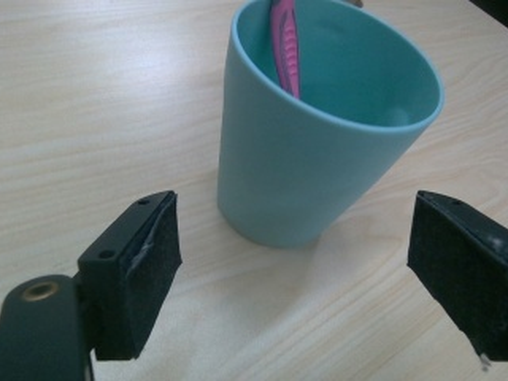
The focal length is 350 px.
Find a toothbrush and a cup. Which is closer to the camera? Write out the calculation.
Toothbrush: at (284, 42), depth ~ 14.9 cm
Cup: at (313, 134), depth ~ 11.1 cm
Comparison: 11.1 < 14.9
Closer to the camera: cup
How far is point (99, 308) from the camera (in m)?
0.066
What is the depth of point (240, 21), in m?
0.132
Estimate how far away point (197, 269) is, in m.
0.173
